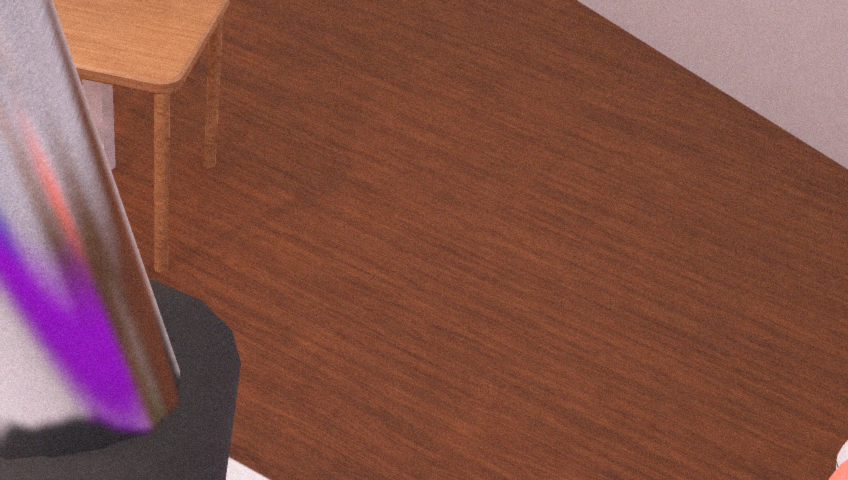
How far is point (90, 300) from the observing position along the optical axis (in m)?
0.255

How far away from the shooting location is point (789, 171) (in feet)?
8.752

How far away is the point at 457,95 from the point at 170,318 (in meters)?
2.356

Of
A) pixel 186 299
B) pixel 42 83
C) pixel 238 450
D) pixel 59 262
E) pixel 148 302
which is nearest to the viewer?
pixel 42 83

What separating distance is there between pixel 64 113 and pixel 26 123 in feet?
0.045

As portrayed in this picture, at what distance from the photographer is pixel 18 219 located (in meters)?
0.227

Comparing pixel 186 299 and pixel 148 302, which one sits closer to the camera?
pixel 148 302

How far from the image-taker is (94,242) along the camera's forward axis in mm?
250

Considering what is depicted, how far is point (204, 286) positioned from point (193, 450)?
62.90 inches

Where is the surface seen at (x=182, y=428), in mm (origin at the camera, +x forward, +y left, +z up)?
(307, 82, -64)

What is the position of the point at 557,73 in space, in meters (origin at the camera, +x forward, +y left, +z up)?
(2.860, -0.423, 0.527)

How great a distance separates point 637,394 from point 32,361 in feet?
5.649

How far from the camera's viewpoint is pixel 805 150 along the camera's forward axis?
278.4 cm

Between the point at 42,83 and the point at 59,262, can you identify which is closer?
the point at 42,83

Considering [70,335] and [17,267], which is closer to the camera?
[17,267]

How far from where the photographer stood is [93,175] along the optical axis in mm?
245

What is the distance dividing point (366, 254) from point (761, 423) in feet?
2.988

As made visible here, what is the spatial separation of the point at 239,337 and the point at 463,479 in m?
0.518

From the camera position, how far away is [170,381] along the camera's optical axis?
30.4 cm

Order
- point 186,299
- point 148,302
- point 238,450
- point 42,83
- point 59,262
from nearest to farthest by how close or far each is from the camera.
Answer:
point 42,83 → point 59,262 → point 148,302 → point 186,299 → point 238,450

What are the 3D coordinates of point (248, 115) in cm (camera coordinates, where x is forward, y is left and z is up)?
(235.9, 45.8, 32.5)

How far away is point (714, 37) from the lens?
2.946 m

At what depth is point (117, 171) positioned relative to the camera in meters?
2.087
